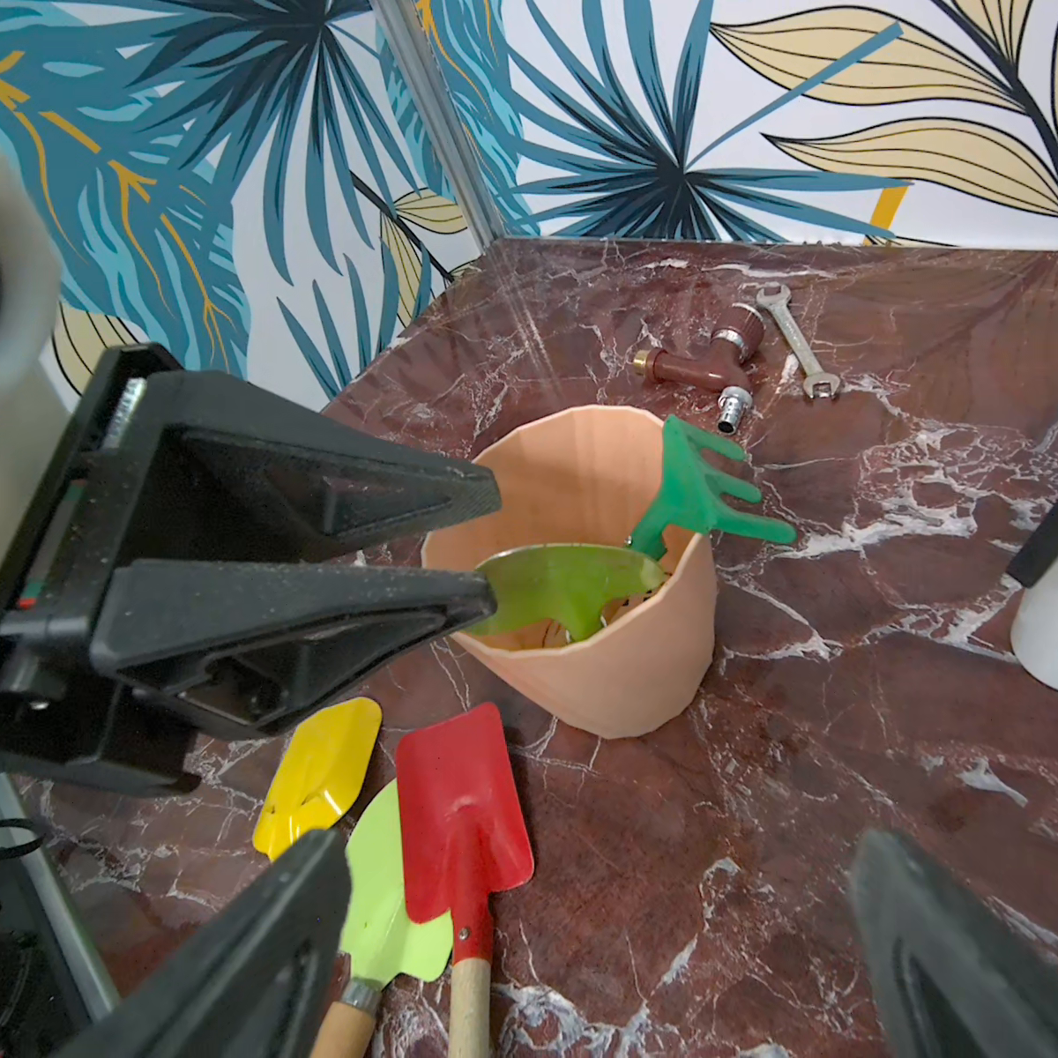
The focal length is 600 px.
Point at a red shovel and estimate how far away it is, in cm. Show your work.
Pixel: (463, 821)
Edge pixels: (405, 886), (531, 877)
Size in the image = √((531 − 405)² + (886 − 877)²) = 126 px
Actual size ≈ 6.8 cm
Depth = focal length × actual size ÷ size in the image = 600 × 6.8 ÷ 126 = 32.4 cm
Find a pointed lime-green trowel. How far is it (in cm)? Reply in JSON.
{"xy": [386, 945], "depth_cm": 29.6}
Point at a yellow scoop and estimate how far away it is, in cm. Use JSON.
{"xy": [316, 784], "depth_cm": 34.1}
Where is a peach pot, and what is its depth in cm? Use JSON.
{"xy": [574, 468], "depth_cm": 33.0}
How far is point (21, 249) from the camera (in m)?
0.107
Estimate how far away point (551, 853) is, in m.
0.306
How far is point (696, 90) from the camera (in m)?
0.560
